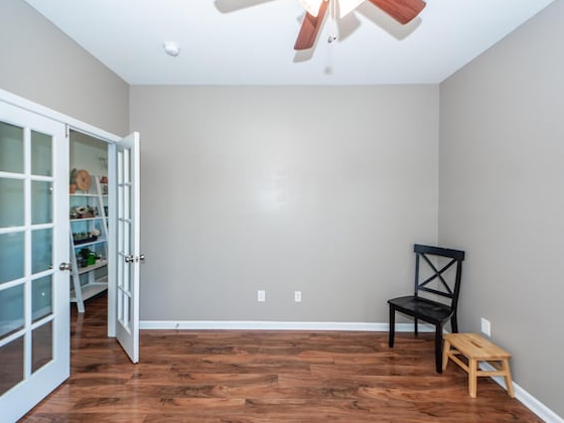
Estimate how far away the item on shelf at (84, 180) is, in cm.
378.1
